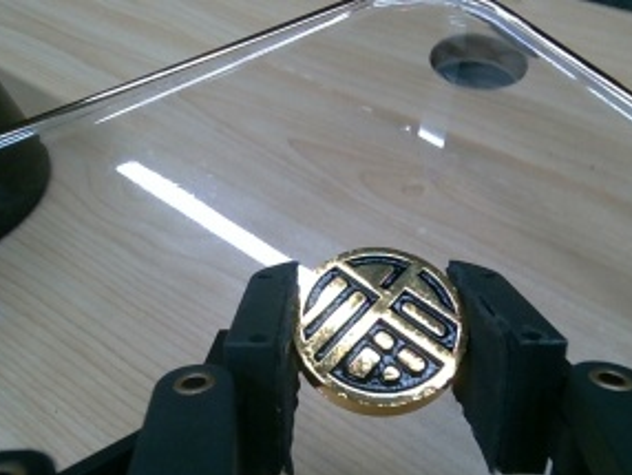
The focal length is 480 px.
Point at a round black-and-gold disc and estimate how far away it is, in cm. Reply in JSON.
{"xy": [378, 328], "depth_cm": 8.7}
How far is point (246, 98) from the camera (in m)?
0.240
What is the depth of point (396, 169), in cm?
20.7
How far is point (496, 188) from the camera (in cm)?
19.8
